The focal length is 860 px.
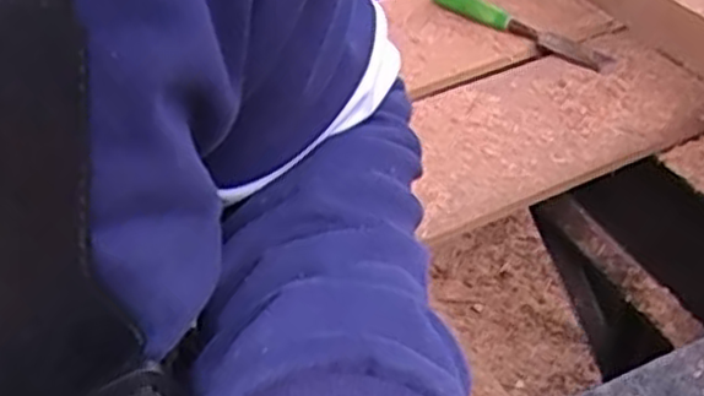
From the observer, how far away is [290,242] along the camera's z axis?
30.1 centimetres

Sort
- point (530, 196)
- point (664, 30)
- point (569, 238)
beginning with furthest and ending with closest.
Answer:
point (569, 238), point (664, 30), point (530, 196)

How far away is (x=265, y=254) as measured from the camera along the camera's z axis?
0.298 metres

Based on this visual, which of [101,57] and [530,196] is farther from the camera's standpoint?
[530,196]

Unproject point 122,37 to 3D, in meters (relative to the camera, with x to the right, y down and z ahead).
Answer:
(-0.051, -0.036, 0.203)

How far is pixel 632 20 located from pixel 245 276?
0.793 m

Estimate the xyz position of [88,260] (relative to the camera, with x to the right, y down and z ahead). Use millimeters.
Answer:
(-60, 15, 204)

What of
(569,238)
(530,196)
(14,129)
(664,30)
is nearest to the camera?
(14,129)

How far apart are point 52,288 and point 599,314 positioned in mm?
1002

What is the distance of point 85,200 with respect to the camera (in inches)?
7.90

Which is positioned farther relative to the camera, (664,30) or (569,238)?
(569,238)

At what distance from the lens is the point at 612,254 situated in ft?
3.315

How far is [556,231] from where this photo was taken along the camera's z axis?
1.069 m

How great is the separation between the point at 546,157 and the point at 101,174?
0.653 metres

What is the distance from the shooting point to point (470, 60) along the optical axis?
3.268 feet

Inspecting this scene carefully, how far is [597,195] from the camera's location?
39.73 inches

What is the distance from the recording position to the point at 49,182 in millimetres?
192

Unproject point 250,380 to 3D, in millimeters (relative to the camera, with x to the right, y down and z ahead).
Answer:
(-28, 52, 244)

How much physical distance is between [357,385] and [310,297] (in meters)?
0.034

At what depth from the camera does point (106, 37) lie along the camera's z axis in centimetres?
20.0

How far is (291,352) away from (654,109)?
27.86 inches

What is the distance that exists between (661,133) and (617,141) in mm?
57
